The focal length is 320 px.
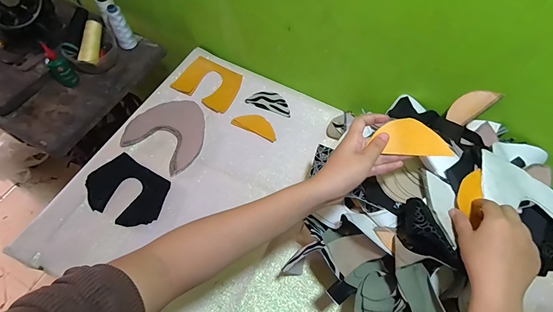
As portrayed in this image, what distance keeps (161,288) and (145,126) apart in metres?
0.489

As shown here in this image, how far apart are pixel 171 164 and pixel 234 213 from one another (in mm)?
376

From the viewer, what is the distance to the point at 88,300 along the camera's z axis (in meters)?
0.258

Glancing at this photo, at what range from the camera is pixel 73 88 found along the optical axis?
809mm

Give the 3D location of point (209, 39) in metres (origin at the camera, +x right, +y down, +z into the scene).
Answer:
(-0.167, -0.292, 0.804)

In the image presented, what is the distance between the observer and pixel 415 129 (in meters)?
0.403

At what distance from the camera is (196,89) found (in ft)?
2.595

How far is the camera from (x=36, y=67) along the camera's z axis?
0.795 m

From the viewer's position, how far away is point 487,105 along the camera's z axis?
0.558 metres

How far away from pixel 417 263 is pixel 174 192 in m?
0.482

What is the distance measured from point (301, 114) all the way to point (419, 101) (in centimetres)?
26.2

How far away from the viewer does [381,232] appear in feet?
1.441

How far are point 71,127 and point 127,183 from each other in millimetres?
214

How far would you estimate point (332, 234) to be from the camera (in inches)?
20.18

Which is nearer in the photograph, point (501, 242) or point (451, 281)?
point (501, 242)

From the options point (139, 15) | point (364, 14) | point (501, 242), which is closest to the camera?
point (501, 242)

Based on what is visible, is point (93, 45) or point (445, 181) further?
point (93, 45)

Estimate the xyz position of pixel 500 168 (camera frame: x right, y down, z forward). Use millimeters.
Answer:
(325, 19, 453)

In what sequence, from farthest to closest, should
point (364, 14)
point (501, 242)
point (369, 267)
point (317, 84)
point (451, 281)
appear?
point (317, 84)
point (364, 14)
point (369, 267)
point (451, 281)
point (501, 242)

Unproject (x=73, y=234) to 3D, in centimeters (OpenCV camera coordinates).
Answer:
(-39.5, 15.3, 62.3)

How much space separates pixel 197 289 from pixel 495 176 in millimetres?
520

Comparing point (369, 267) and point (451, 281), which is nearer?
point (451, 281)

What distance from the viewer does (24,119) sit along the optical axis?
0.760 metres
